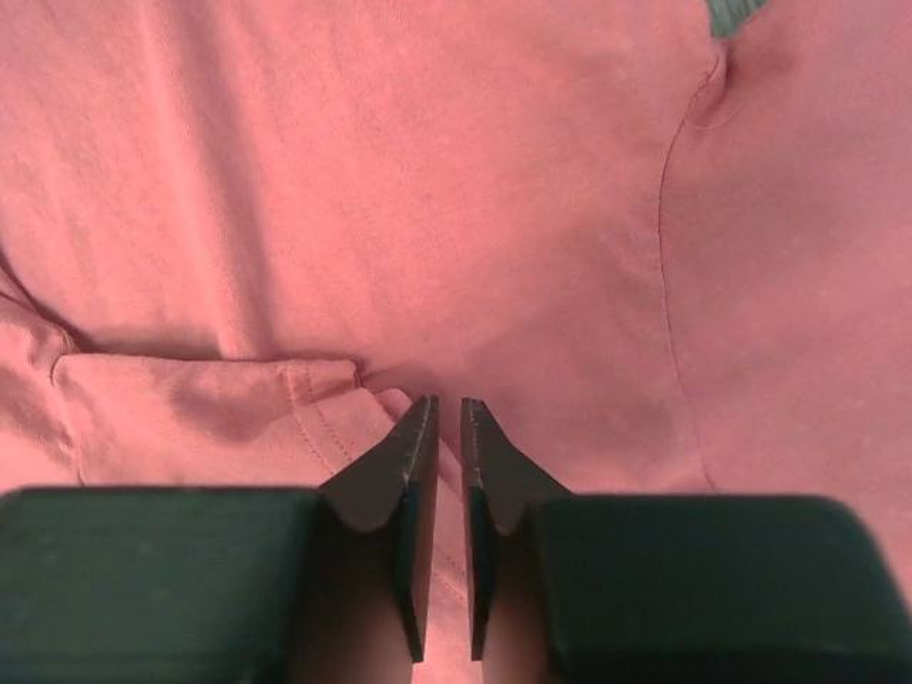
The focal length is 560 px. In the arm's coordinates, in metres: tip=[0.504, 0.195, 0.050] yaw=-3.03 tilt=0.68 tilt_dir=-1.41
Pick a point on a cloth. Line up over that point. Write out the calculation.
Cloth: pixel (289, 217)
Going straight down, the gripper lands at: (452, 381)
Gap right in the picture ~ -0.049 m
Gap up in the picture ~ 0.050 m
Picture right, in the arm's axes = (cos(yaw), sin(yaw)) = (cos(-3.03), sin(-3.03)) = (-0.994, -0.111)
Picture up, in the arm's axes = (-sin(yaw), cos(yaw)) = (0.111, -0.994)
Move = gap right * picture right + gap up * picture up = -0.049 * (-0.994, -0.111) + 0.050 * (0.111, -0.994) = (0.054, -0.044) m
Goal = tip + move = (0.504, 0.195) + (0.054, -0.044) = (0.558, 0.151) m
Length of the move = sqrt(0.054**2 + (-0.044)**2) = 0.070 m
Lined up already (within 0.02 m)? 0.070 >= 0.02, so no
